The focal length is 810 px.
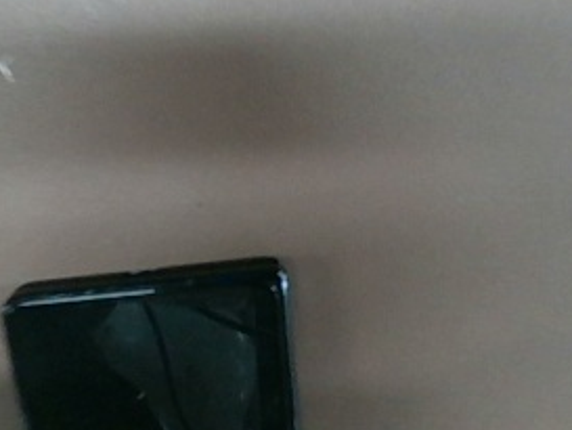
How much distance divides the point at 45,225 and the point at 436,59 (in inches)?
4.06

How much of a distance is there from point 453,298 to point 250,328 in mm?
54

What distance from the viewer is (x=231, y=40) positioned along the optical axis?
0.631 ft

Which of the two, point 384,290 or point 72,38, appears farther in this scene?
point 384,290

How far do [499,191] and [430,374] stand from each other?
5.2 centimetres

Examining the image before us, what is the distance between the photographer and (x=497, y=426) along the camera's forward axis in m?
0.23

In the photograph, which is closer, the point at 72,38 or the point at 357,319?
the point at 72,38

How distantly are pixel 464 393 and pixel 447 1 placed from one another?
0.10 meters

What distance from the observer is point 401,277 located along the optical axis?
21.2 centimetres

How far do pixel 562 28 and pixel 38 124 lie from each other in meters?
0.13

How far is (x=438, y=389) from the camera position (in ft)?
0.73

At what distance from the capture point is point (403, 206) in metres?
0.21

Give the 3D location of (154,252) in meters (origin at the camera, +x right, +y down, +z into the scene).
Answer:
(-0.034, 0.010, 0.204)

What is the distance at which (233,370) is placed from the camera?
202 mm

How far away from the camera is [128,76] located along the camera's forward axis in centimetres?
19.2

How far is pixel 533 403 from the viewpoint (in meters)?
0.23

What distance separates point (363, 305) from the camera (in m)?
0.21

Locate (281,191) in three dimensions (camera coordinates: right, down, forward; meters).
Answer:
(-0.001, -0.006, 0.203)

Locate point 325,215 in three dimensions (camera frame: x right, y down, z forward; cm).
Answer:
(1.0, 0.0, 20.6)

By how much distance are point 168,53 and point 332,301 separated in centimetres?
7.5
